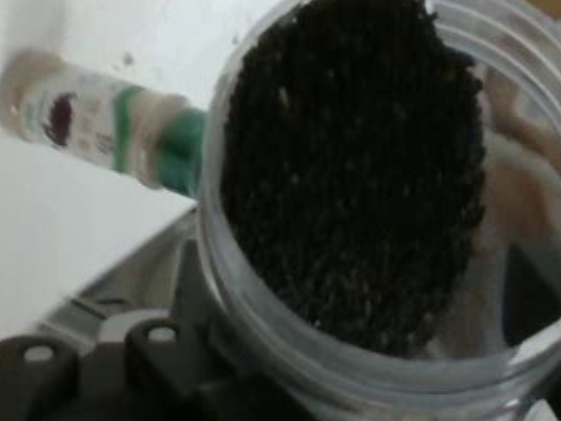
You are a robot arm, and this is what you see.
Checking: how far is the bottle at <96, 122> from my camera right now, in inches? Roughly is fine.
15 in
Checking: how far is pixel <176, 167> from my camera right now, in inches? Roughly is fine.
15 in
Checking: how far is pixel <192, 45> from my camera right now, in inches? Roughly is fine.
20 in
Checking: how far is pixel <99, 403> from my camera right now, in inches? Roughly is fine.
5 in
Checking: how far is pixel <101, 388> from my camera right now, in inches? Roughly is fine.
6 in
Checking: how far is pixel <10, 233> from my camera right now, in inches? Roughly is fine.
17 in
